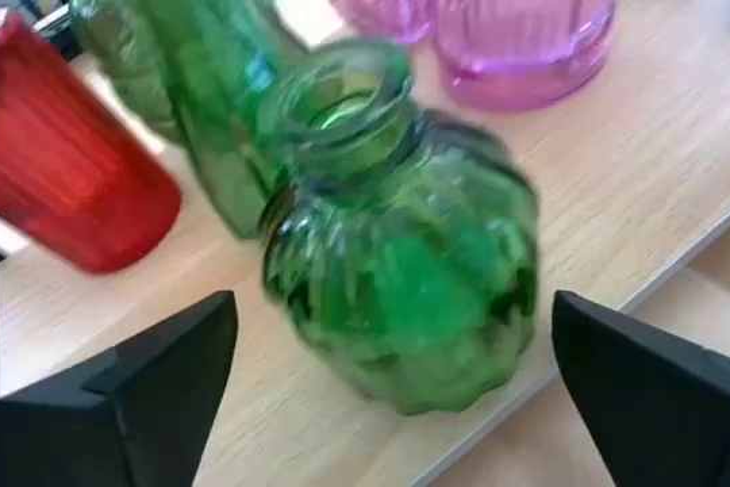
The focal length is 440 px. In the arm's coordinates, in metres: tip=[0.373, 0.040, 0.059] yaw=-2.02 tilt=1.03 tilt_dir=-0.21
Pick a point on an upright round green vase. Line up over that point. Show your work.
Upright round green vase: at (392, 257)
Where the gripper would land: (393, 317)
Gap right in the picture ~ 0.008 m
Gap up in the picture ~ -0.001 m
Picture right, in the arm's axes = (cos(yaw), sin(yaw)) = (cos(-2.02), sin(-2.02)) = (-0.434, -0.901)
Picture up, in the arm's axes = (-sin(yaw), cos(yaw)) = (0.901, -0.434)
Move = gap right * picture right + gap up * picture up = 0.008 * (-0.434, -0.901) + (-0.001) * (0.901, -0.434) = (-0.004, -0.007) m
New position = tip + move = (0.373, 0.040) + (-0.004, -0.007) = (0.369, 0.033) m
Distance to move = sqrt((-0.004)**2 + (-0.007)**2) = 0.008 m
Lined up to begin with (within 0.02 m)? 0.008 < 0.02, so yes
